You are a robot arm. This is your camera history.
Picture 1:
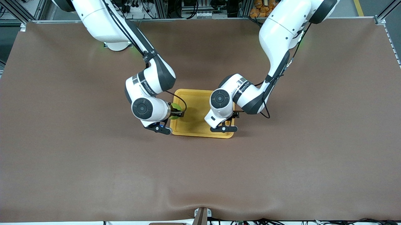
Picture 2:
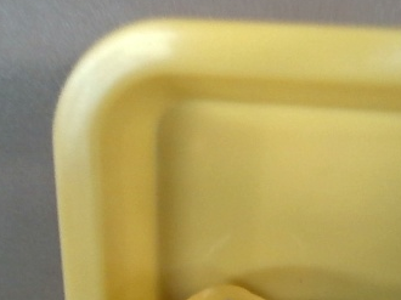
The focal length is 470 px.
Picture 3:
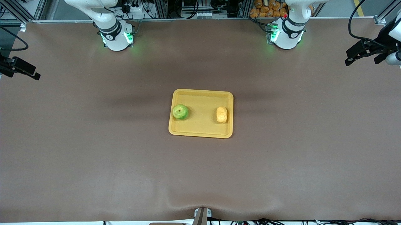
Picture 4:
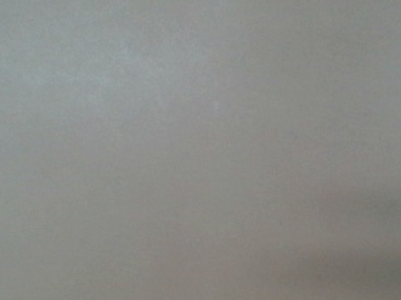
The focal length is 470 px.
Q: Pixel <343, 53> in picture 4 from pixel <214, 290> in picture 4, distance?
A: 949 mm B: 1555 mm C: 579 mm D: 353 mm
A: D
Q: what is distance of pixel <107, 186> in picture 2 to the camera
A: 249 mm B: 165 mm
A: B
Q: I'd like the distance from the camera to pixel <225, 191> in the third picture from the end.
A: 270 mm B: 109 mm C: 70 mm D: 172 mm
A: D
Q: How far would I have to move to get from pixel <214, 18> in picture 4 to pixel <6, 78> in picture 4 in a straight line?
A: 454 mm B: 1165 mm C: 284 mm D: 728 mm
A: C
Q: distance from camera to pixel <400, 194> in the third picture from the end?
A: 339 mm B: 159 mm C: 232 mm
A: B
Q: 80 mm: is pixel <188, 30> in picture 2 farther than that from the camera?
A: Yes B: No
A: A
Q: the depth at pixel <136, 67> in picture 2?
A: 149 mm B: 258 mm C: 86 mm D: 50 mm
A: A
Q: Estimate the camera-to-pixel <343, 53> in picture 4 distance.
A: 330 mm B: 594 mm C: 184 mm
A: B
